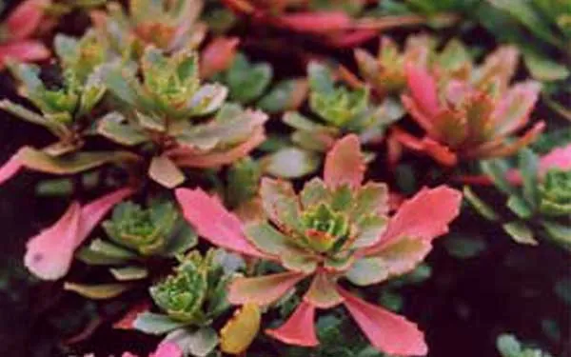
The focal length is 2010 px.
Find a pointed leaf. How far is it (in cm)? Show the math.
Position in the image: (298, 327)
Edge pixels: (280, 340), (314, 314)
Size in the image = √((314 - 280)² + (340 - 314)²) = 43 px
Physical size ≈ 1.2 cm
Depth = focal length × physical size / size in the image = 2010 × 1.2 / 43 = 56.1 cm
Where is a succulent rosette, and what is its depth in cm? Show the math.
Position in the image: (177, 117)
Edge pixels: (105, 81), (251, 149)
Size in the image = √((251 - 105)² + (149 - 81)²) = 161 px
Physical size ≈ 4.7 cm
Depth = focal length × physical size / size in the image = 2010 × 4.7 / 161 = 58.7 cm
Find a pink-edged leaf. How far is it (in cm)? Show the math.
Position in the image: (422, 217)
Edge pixels: (366, 250), (461, 193)
Size in the image = √((461 - 366)² + (250 - 193)²) = 111 px
Physical size ≈ 3.1 cm
Depth = focal length × physical size / size in the image = 2010 × 3.1 / 111 = 56.1 cm
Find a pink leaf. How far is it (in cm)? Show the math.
Position in the image: (67, 236)
Edge pixels: (29, 270), (129, 188)
Size in the image = √((129 - 29)² + (270 - 188)²) = 129 px
Physical size ≈ 3.7 cm
Depth = focal length × physical size / size in the image = 2010 × 3.7 / 129 = 57.7 cm
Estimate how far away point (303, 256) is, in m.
0.55
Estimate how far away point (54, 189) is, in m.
0.62
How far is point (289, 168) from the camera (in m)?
0.62
